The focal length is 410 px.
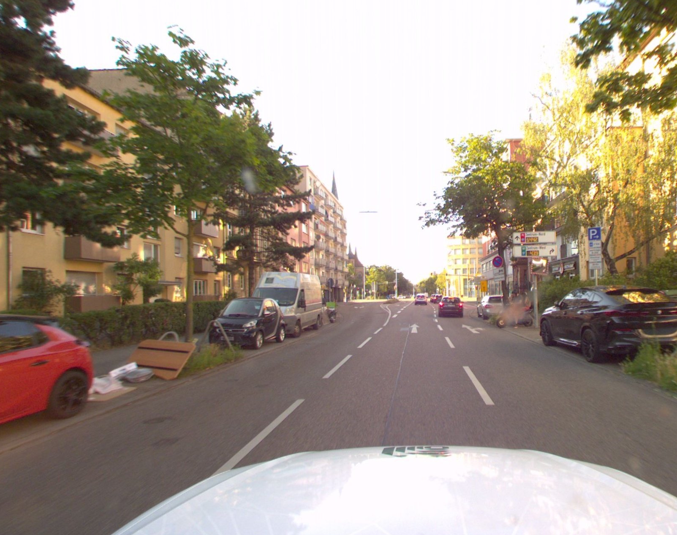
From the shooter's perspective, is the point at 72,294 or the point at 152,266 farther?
the point at 152,266

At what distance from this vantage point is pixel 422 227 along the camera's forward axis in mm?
22646

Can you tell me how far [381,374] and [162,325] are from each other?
36.6 ft

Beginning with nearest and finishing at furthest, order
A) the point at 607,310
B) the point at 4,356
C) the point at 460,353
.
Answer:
the point at 4,356 → the point at 607,310 → the point at 460,353

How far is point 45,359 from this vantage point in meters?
5.77

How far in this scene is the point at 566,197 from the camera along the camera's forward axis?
58.8ft

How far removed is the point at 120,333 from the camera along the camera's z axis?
14.0 metres

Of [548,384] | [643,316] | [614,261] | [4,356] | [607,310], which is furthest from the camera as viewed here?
[614,261]

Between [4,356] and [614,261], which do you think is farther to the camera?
[614,261]

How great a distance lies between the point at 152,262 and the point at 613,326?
23350mm

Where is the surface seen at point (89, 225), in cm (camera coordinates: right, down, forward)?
(-697, -113, 1337)

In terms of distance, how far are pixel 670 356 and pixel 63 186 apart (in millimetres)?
14458

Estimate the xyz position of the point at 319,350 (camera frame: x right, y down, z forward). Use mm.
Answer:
(-459, 2354, 11780)

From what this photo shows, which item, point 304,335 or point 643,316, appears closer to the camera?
point 643,316

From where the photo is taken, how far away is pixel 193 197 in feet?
31.1

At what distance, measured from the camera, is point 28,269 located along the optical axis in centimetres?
2031

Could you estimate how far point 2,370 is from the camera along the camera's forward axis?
17.6 feet

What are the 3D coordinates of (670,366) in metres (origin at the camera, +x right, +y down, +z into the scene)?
(5.33, 1.55, 5.68)

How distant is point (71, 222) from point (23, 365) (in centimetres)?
882

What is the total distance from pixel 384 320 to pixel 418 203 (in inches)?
318

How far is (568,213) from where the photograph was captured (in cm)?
1863

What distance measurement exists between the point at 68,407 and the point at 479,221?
1970cm

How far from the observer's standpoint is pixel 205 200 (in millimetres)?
9887
